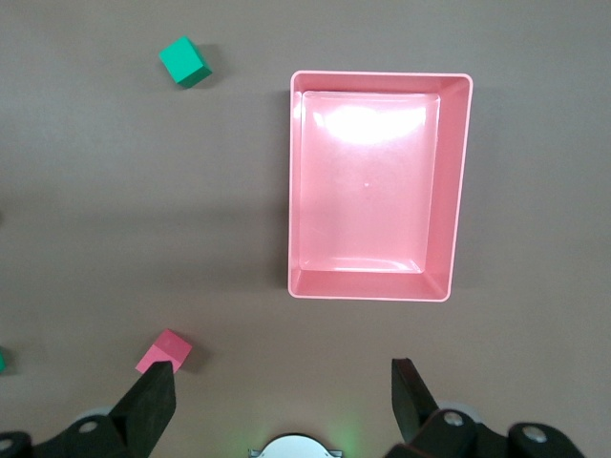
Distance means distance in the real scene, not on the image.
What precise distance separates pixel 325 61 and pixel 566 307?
0.595m

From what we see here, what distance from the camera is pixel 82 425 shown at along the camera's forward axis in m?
0.103

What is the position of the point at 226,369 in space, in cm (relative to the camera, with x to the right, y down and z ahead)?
(-15.5, 26.6, 70.2)

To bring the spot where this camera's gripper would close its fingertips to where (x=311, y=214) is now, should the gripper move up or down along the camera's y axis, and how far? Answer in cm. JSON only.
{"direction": "up", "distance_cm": 8.8}

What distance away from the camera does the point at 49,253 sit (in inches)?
26.09

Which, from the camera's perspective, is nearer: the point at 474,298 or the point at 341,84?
the point at 341,84

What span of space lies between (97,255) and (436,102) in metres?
0.637

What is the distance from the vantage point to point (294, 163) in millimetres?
546

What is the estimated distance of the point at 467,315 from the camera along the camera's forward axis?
65.9 cm

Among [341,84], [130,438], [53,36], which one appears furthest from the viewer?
[53,36]

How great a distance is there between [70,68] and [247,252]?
0.415 metres

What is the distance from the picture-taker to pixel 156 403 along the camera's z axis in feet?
0.432

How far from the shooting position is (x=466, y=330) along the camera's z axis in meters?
0.666

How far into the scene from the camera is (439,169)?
0.583 m

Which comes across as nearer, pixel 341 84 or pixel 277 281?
pixel 341 84

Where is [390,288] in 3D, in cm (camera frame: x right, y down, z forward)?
(13.3, 9.3, 59.0)

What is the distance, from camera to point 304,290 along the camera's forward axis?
1.892ft

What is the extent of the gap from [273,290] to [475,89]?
1.548 ft

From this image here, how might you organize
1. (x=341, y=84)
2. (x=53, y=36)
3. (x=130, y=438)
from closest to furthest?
1. (x=130, y=438)
2. (x=341, y=84)
3. (x=53, y=36)

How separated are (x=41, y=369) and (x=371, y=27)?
34.10 inches

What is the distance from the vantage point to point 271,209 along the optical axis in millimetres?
631

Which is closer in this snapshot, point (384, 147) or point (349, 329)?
point (384, 147)

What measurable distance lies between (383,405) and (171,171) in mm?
581

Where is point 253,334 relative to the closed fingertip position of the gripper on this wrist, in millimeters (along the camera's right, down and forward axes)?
(-90, 133, 520)

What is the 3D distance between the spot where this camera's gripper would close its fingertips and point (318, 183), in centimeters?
47.6

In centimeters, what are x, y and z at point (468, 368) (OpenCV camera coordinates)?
(29.8, 25.7, 68.3)

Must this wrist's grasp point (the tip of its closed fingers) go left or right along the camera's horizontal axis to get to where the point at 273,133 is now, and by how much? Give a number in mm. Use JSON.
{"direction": "left", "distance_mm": 45}
